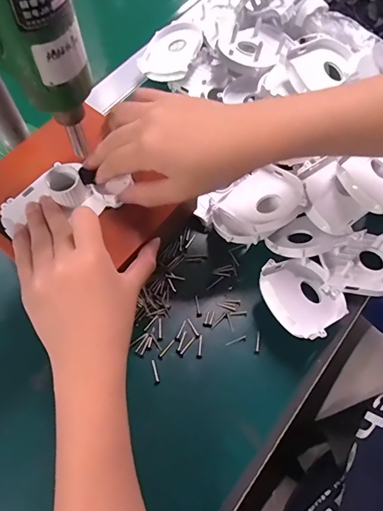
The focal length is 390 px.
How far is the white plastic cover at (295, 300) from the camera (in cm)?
34.2
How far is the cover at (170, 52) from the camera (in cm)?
47.3
